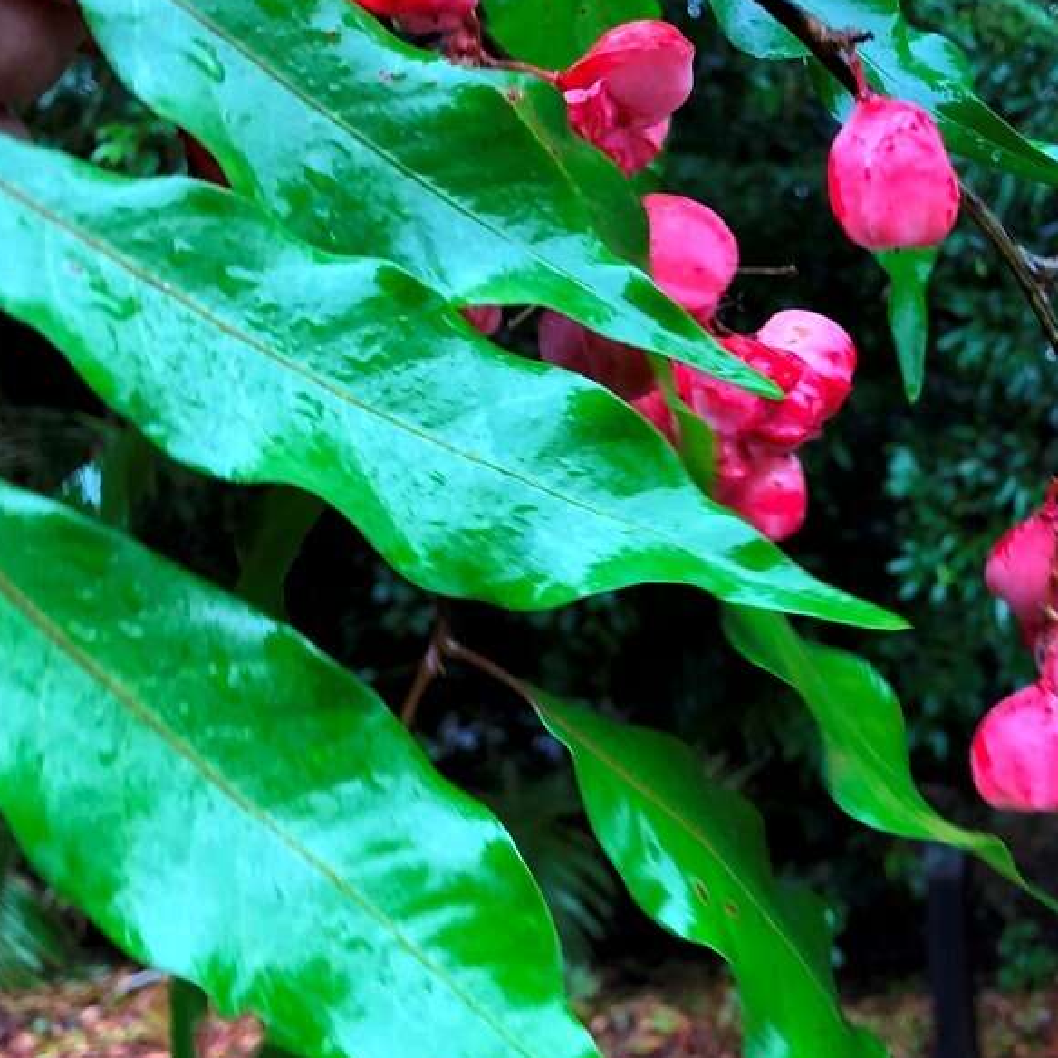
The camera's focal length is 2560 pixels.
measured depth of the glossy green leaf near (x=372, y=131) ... 31.1 cm
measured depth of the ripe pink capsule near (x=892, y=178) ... 37.0 cm
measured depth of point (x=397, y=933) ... 28.2 cm
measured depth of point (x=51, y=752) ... 27.9 cm
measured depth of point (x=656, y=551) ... 29.4 cm
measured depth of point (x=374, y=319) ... 29.2 cm
